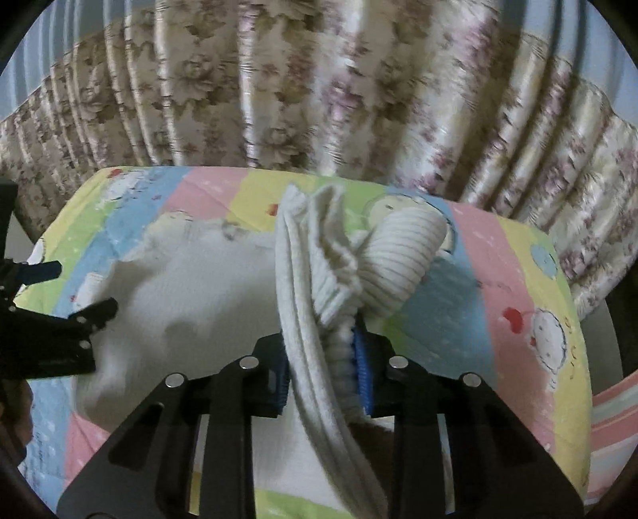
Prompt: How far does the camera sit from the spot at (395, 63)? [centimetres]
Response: 38.0 cm

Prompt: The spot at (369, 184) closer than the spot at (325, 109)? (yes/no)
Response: yes

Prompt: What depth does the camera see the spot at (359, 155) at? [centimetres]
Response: 51.8 cm

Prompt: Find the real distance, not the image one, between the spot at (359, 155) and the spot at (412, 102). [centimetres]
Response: 18.4 cm

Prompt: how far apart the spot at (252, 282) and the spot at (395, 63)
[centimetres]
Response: 50.4 cm

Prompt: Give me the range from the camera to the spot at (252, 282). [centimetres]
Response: 24.9 cm

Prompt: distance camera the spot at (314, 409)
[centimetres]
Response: 7.3 cm

